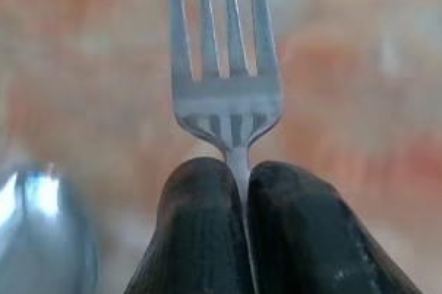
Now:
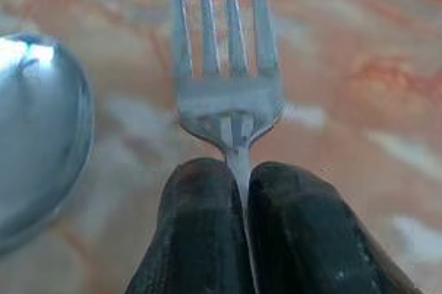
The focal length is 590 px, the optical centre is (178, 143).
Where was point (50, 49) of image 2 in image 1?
[50, 181]
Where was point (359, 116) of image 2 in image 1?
hidden
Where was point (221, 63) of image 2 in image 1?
moved
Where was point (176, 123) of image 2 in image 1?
hidden
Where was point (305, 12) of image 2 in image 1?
hidden
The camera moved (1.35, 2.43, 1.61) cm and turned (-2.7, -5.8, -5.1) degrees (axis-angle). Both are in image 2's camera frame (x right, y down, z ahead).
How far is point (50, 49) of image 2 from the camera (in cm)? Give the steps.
Match in image 1: (50, 181)
Lens distortion: small
With the camera's turn undone = (50, 181) rotated by (2.7, 5.8, 5.1) degrees = (110, 144)
Disparity in y = 144 - 49 = 95 px
Pixels from centre = 144 - 143 = 1 px
Depth = (focal length * move down - pixels from centre * move ahead) / disparity = (590 * 2.43 - 1 * 1.61) / 95 = (1433.7 - 1.61) / 95 = 1432.09 / 95 = 15.1 cm
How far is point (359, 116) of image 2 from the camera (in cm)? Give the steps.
Match in image 1: hidden, so can't triangulate
Depth by eye ≈ 16.5 cm
